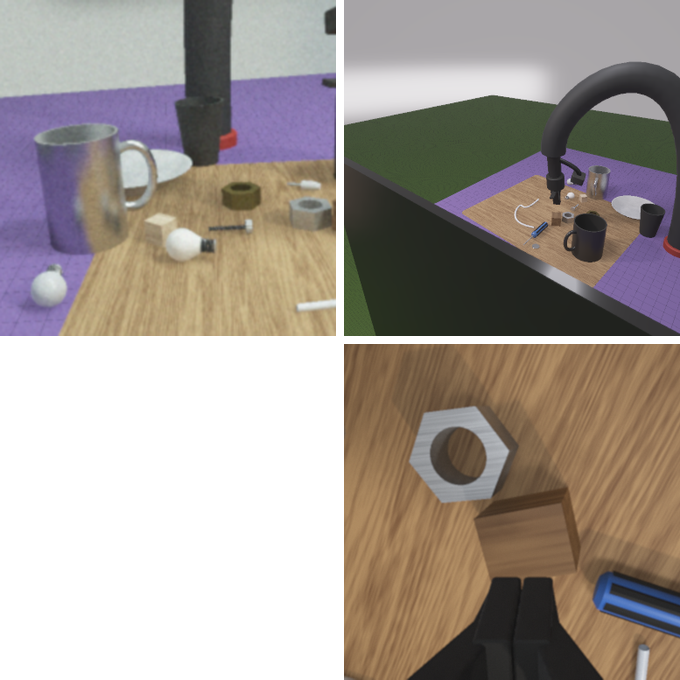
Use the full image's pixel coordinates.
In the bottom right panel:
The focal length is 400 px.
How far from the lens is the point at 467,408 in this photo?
165mm

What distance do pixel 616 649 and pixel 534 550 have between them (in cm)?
8.1

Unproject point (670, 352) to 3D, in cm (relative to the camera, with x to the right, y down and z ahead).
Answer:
(6.6, -6.7, 16.0)

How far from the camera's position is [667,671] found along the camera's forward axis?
0.652ft

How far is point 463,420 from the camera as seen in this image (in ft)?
0.55

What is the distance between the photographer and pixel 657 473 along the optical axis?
0.17 meters

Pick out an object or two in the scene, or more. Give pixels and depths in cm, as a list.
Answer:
- block (530, 535): 16.2 cm
- nut (440, 463): 18.4 cm

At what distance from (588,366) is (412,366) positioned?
7.9cm

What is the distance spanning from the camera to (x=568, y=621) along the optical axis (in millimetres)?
204

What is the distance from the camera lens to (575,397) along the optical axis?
17.4 centimetres

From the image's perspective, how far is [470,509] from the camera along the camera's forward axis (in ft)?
0.65

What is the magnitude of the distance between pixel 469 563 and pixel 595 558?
0.210ft

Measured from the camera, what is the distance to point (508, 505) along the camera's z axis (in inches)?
6.97

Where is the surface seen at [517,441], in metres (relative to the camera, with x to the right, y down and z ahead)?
(0.002, -0.033, 0.185)
